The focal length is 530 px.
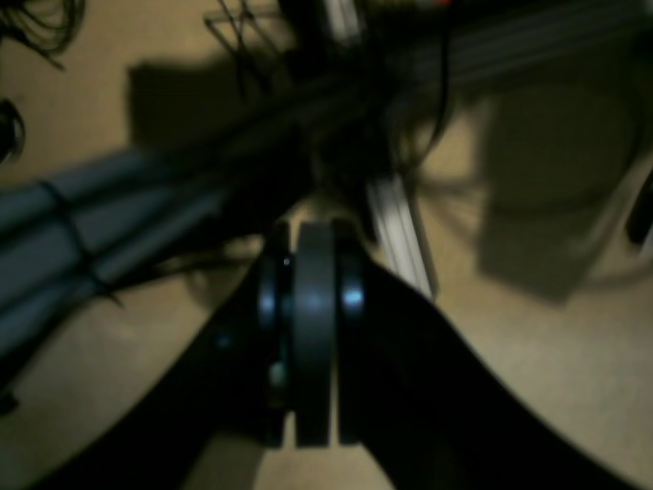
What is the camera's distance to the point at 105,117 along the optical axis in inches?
35.17

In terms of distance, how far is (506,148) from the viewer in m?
0.627

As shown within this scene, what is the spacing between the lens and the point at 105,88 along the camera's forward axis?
877 mm

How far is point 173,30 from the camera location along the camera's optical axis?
31.91 inches

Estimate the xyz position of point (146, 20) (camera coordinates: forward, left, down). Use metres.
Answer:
(0.817, 0.276, -0.344)

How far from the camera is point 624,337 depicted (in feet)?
2.119

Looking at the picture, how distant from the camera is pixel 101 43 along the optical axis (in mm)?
854

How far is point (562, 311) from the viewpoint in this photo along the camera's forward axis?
0.661m

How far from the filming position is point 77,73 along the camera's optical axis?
34.76 inches

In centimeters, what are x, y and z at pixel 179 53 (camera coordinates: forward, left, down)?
(82.0, 22.7, -29.5)

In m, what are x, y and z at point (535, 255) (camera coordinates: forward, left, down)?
(0.652, -0.260, 0.013)

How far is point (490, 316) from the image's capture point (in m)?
0.692
